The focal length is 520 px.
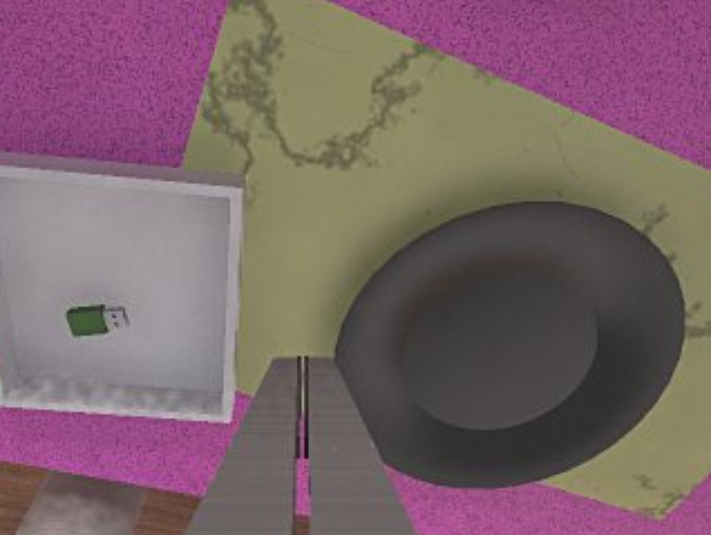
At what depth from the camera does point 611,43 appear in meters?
0.266

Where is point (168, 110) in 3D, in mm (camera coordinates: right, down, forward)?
(-94, -79, 254)

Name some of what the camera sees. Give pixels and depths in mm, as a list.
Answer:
- USB stick (95, 318): 286 mm
- tray (108, 265): 281 mm
- plate (510, 343): 330 mm

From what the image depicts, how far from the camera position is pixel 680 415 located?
37.4 centimetres

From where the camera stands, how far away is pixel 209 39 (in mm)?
243

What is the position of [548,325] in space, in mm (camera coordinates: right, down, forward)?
(114, 35, 327)

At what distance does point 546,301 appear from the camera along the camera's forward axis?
319 mm

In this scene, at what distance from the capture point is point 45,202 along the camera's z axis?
0.262 meters

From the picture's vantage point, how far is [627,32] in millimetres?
264

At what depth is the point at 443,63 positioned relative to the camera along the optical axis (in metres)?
0.260

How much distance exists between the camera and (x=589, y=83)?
0.273 metres
